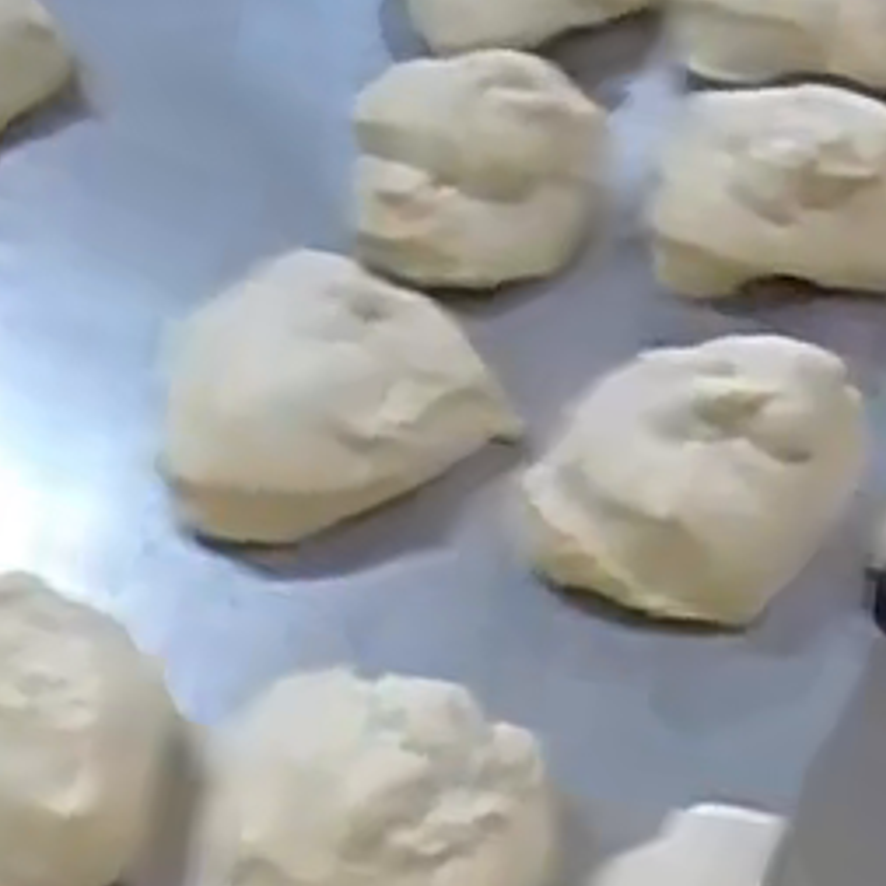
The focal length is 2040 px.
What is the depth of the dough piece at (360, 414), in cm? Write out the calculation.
Opposite edges: (161, 471), (453, 315)
True size ~ 11.7 cm
Size in the image = sqrt((453 - 161)**2 + (471 - 315)**2) = 331 px
Distance from the camera = focal length * true size / size in the image = 2040 * 11.7 / 331 = 72.1 cm
